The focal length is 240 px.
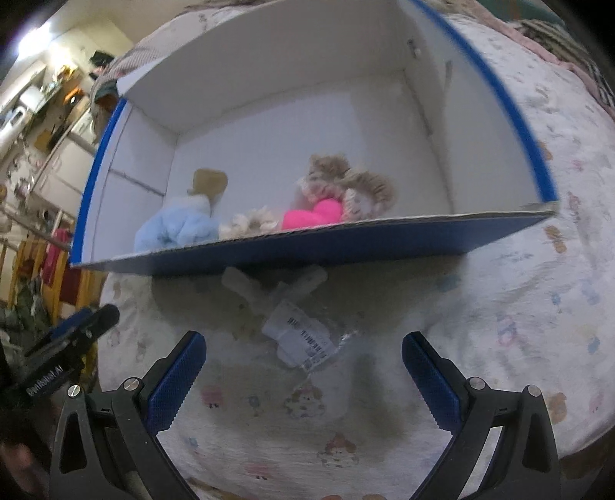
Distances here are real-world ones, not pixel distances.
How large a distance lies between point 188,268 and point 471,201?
207mm

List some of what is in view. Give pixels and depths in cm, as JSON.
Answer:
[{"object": "printed label", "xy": [298, 331], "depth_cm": 15.8}]

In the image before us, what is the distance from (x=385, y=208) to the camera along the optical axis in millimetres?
174

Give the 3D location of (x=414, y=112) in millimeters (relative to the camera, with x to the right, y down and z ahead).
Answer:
(105, -149, 175)

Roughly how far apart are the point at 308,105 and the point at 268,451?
32.9cm

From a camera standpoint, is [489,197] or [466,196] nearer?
[489,197]

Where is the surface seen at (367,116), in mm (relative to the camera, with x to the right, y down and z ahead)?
(60, -145, 191)

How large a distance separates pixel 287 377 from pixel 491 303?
161 mm

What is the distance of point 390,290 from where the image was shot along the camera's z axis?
160 millimetres

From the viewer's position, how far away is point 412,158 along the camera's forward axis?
173 mm

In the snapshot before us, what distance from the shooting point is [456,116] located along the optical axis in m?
0.110

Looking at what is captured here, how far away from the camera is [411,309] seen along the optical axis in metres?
0.152

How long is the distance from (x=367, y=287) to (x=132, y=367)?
28.5 cm

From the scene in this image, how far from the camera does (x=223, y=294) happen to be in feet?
0.668

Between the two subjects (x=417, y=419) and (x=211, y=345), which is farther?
(x=211, y=345)

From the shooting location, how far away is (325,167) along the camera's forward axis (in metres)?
0.177

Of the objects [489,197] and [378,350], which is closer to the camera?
[489,197]

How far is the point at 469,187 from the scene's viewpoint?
0.122 metres
